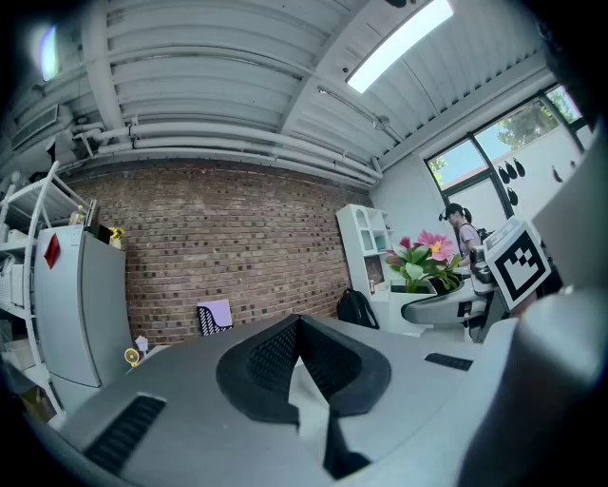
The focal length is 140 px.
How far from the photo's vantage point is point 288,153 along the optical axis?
151.4 centimetres

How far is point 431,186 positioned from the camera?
1811 mm

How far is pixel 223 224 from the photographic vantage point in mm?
1234

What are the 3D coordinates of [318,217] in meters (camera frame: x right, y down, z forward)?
(0.203, -0.349, 1.862)

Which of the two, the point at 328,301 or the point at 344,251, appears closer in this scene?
the point at 328,301

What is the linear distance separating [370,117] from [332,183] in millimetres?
1161

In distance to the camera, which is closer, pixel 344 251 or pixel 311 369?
pixel 311 369

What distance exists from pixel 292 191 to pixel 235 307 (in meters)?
1.445

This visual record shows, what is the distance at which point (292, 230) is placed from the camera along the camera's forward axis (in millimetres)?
1595

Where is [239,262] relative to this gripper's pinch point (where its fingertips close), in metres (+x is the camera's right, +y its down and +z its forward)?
(-0.578, 0.119, 1.111)

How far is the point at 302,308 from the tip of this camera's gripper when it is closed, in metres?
1.425

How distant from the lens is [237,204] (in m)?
1.349

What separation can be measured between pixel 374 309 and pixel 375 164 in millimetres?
2559

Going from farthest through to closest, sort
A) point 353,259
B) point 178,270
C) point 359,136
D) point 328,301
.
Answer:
point 359,136, point 353,259, point 328,301, point 178,270

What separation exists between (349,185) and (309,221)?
137.4 centimetres

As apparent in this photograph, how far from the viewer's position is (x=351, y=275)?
5.729 feet

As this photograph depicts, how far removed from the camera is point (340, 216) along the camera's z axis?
190.7cm

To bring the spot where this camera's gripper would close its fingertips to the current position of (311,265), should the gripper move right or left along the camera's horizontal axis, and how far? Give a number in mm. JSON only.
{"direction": "right", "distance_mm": 80}

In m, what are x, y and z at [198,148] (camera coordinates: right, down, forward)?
(-1.053, -0.952, 1.087)

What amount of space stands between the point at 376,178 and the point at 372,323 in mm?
2492

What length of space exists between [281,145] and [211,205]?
41.56 inches

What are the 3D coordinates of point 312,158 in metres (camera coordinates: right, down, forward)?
(0.113, -1.101, 1.685)

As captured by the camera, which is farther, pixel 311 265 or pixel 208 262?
pixel 311 265

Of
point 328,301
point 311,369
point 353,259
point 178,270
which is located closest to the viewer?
point 311,369

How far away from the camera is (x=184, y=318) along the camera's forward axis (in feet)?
2.837

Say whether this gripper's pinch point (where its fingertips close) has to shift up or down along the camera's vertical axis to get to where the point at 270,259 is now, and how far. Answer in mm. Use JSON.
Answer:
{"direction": "down", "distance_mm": 98}

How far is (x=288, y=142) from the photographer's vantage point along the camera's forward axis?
53.22 inches
